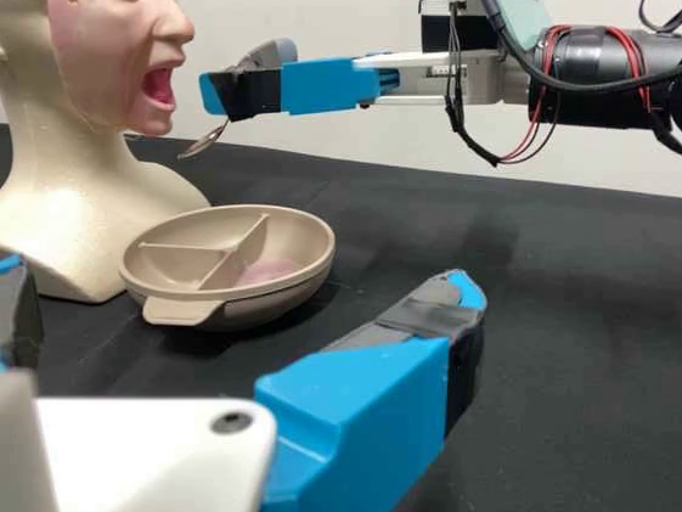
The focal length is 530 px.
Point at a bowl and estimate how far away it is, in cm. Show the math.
Pixel: (261, 291)
Edges: (120, 268), (330, 268)
Size in pixels = 330 − 120 = 210 px
Actual size ≈ 16.7 cm
Distance from the camera = focal length × actual size / size in pixels = 530 × 16.7 / 210 = 42.1 cm
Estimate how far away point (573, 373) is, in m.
0.396
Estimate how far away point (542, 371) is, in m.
0.398
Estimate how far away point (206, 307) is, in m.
0.388
